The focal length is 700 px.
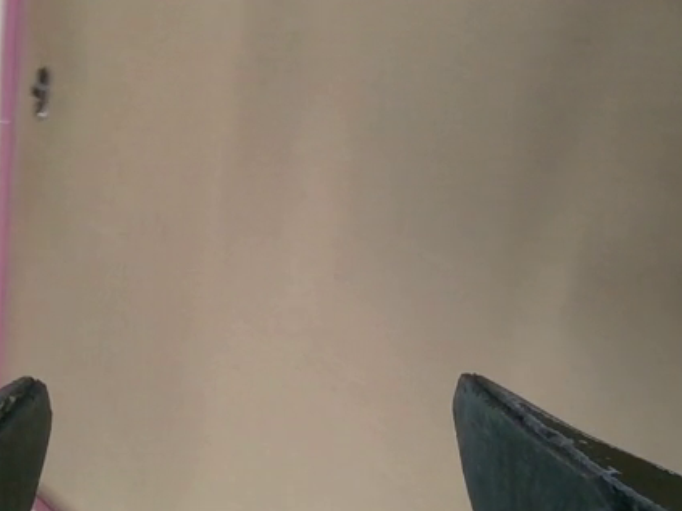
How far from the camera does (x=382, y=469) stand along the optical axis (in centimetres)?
24.0

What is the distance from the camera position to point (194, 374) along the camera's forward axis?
0.926 feet

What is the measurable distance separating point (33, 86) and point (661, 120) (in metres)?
0.25

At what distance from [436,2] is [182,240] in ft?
0.43

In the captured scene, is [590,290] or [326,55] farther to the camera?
[326,55]

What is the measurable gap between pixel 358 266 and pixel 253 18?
0.290ft

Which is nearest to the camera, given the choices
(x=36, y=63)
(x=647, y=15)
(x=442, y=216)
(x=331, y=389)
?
(x=647, y=15)

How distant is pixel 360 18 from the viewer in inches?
8.31

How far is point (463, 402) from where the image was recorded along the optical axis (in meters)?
0.14

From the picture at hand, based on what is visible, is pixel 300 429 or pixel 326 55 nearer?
pixel 326 55

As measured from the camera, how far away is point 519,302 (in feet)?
0.66

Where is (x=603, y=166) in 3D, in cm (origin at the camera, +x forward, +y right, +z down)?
(18.4, 6.5, -2.2)

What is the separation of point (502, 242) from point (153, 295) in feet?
0.49

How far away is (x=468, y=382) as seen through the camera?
14.4cm

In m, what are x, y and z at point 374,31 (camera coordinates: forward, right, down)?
(0.209, 0.009, -0.065)

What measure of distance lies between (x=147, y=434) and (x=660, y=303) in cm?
22.0

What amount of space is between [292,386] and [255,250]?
0.169 ft

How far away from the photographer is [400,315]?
224mm

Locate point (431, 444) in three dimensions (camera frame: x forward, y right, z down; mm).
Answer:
(227, 29, 61)

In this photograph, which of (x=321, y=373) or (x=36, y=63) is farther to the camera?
(x=36, y=63)

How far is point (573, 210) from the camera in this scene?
0.623ft

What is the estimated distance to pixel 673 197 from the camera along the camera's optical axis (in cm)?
17.7

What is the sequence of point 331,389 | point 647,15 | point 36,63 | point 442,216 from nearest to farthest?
1. point 647,15
2. point 442,216
3. point 331,389
4. point 36,63
